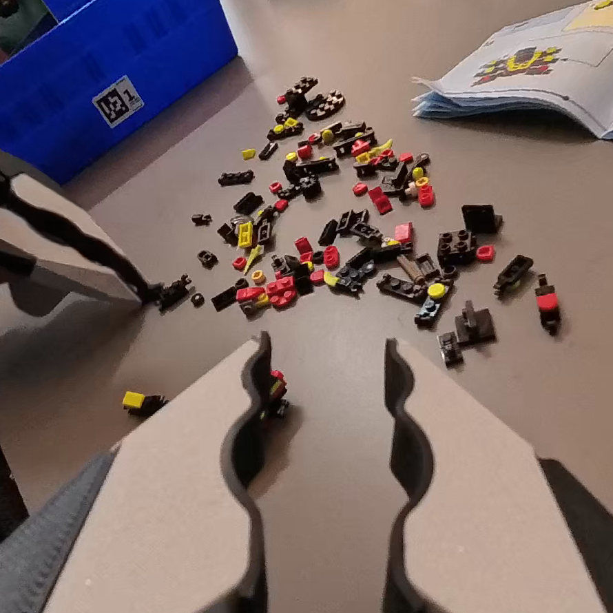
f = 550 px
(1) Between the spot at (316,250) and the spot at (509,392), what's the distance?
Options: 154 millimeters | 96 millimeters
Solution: 154 millimeters
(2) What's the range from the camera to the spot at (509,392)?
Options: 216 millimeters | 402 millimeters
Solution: 216 millimeters
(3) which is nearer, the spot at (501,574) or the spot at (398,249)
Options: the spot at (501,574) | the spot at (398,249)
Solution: the spot at (501,574)
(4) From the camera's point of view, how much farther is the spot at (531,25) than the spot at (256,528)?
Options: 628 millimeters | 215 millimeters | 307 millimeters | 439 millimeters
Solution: 307 millimeters
